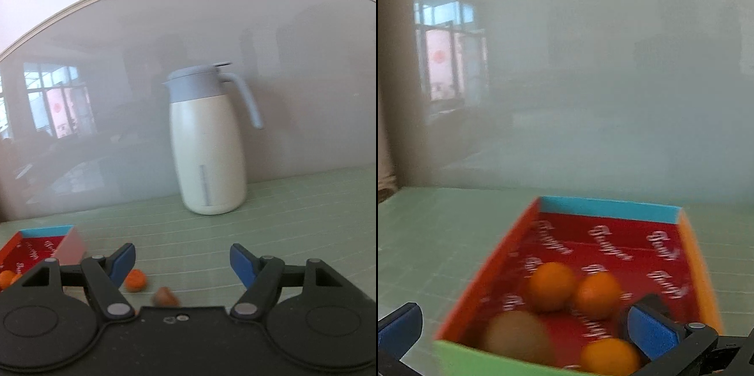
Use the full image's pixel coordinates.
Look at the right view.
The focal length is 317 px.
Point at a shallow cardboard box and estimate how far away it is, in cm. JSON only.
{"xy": [701, 272], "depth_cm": 22.0}
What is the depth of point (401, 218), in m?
0.48
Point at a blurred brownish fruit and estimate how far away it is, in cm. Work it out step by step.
Pixel: (520, 337)
Edge pixels: (487, 327), (551, 342)
Size in pixels = sqrt((551 - 487)^2 + (342 - 327)^2) = 66 px
Actual size: about 4.2 cm
Distance from the camera = focal length * actual size / size in pixels = 317 * 4.2 / 66 = 20.2 cm
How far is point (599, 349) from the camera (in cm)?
18.6
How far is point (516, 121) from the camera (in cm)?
54.9
